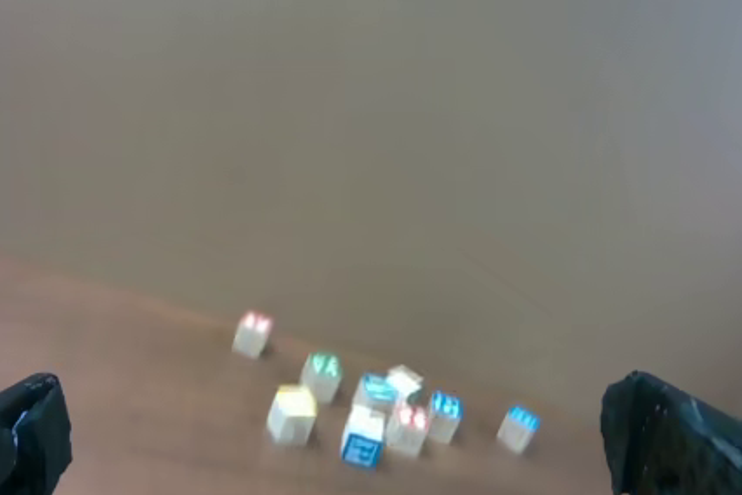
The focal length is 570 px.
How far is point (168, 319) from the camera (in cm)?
61.2
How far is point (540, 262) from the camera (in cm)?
67.6
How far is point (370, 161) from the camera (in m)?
0.623
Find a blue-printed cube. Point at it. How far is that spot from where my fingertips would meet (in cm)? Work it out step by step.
Where the fingertips would meet: pixel (342, 403), depth ≈ 9.5 cm
Blue-printed cube: pixel (446, 412), depth ≈ 56.4 cm
Ahead = object depth - fingertip depth = 56.4 - 9.5 = 46.9 cm
Right of the fingertips ≈ 9.9 cm
Down from the fingertips ≈ 17.5 cm
Straight-line distance = √(ahead² + right² + down²) = √(46.9² + 9.9² + 17.5²) = 51.0 cm
